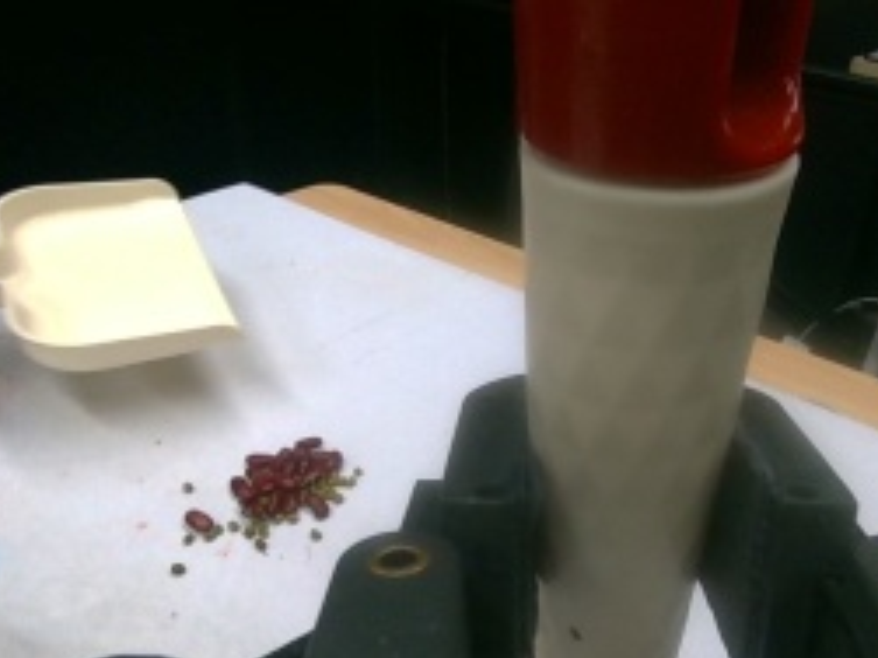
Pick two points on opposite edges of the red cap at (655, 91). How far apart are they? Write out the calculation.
Real size ≈ 2.3 cm
Opposite edges: (519, 91), (799, 91)
Apparent size = 799 − 519 = 280 px
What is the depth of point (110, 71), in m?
1.11
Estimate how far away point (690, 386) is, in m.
0.07
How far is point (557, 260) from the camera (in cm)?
6.8
